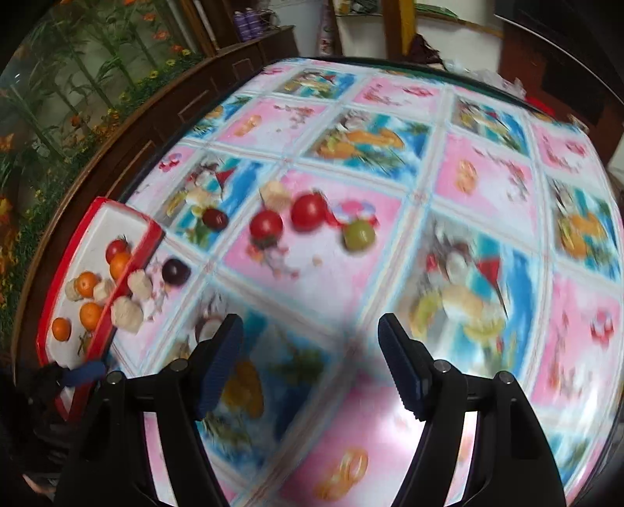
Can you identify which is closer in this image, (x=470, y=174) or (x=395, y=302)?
(x=395, y=302)

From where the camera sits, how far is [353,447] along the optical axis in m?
0.119

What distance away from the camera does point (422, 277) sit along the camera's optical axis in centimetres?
16.3

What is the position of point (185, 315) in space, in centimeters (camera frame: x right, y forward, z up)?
(-10.9, 18.8, -5.1)

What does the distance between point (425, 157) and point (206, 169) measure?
0.261 meters

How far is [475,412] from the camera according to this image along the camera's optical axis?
110 millimetres

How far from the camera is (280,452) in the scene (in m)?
0.125

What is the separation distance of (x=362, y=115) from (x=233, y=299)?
26.8 centimetres

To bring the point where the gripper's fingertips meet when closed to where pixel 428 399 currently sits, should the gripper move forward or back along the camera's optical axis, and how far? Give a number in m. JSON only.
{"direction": "back", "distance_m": 0.068}

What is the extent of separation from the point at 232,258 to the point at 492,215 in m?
0.241

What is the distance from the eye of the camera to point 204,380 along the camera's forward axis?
2.59 inches

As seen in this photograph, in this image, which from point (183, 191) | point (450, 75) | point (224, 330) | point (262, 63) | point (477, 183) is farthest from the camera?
point (262, 63)

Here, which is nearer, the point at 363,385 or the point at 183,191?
the point at 363,385

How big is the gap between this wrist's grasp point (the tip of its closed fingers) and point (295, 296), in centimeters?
4.9

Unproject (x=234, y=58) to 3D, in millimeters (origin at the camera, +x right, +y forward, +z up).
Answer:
(-396, 892, 1046)

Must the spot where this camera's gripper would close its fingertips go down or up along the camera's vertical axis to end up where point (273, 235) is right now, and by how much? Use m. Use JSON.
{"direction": "up", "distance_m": 0.053}

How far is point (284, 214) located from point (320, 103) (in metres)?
0.210

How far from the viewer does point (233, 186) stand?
0.812 feet

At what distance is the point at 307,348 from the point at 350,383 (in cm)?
3.9

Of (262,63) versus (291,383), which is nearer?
(291,383)

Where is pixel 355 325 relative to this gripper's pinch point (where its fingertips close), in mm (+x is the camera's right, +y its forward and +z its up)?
(30, 29, -10)

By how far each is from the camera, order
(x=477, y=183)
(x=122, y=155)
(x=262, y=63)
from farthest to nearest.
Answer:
1. (x=262, y=63)
2. (x=122, y=155)
3. (x=477, y=183)

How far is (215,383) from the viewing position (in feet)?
0.237

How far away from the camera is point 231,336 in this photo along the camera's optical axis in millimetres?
93

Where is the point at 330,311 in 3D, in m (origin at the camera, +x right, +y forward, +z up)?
(0.015, 0.166, -0.038)

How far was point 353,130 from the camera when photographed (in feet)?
0.835

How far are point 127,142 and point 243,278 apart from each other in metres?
0.975
